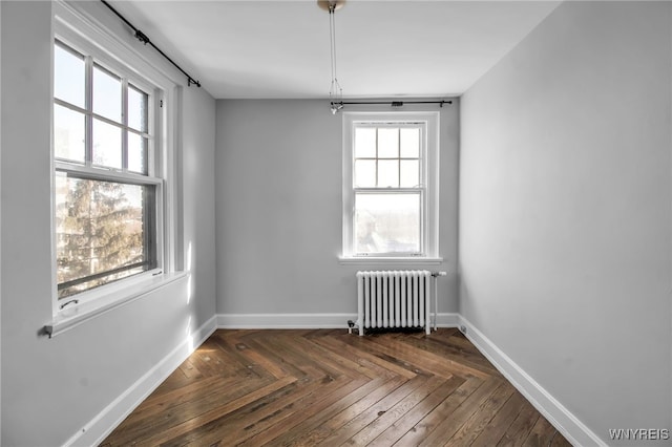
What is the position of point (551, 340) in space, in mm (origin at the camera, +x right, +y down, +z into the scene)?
(1366, 741, 2086)

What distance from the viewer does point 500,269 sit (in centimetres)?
274

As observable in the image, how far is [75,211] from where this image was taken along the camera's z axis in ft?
6.17

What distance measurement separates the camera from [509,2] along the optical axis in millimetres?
1961

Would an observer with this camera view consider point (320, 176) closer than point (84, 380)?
No

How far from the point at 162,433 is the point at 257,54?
269 cm

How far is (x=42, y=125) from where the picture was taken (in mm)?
1562

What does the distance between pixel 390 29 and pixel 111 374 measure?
285 cm

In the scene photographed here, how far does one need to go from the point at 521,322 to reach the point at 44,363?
2.88 meters

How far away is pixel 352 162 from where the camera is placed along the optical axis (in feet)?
12.1

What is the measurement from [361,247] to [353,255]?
0.47ft

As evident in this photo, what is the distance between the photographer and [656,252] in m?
1.42

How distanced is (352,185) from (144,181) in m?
2.04

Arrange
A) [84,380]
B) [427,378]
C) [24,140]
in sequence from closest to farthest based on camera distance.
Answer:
[24,140], [84,380], [427,378]

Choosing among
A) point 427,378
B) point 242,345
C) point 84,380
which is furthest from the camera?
point 242,345

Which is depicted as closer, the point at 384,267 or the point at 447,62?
the point at 447,62

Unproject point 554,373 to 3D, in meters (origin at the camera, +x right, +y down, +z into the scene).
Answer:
(1.37, 0.94, 2.06)

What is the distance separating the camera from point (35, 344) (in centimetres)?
153

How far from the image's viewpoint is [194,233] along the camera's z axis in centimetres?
317

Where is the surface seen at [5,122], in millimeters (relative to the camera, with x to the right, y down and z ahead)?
(-1394, -428, 1392)

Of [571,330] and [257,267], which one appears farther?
[257,267]

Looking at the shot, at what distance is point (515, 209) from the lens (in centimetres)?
251

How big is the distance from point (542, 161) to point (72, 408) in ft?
10.2
